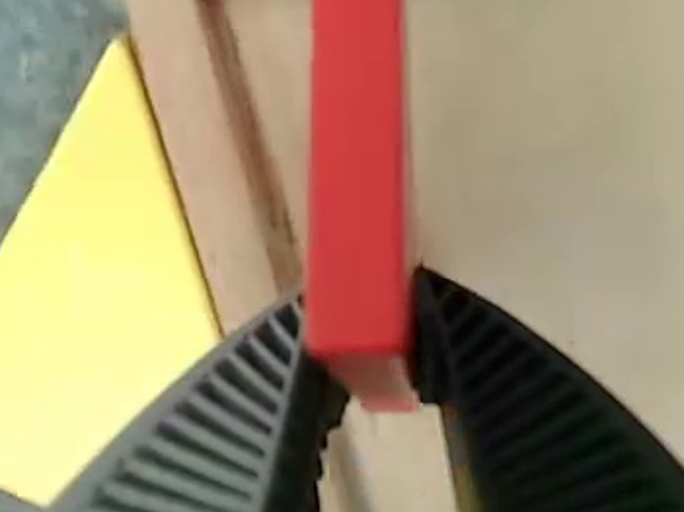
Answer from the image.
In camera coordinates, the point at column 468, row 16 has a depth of 4.8 inches.
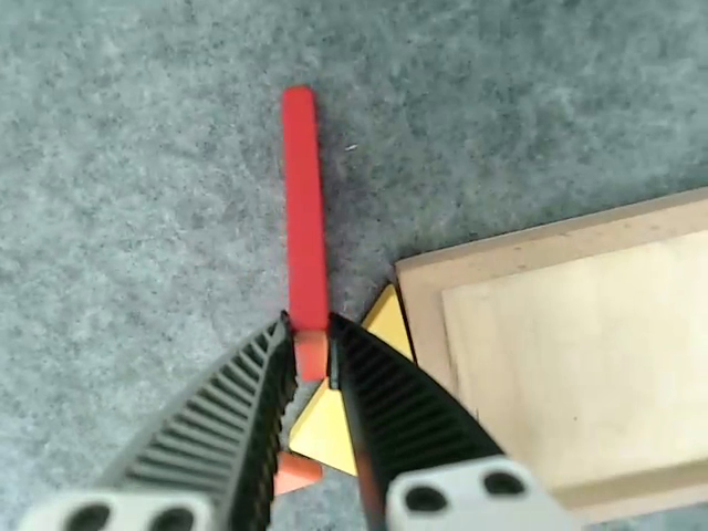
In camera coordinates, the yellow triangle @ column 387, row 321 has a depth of 5.6 inches.
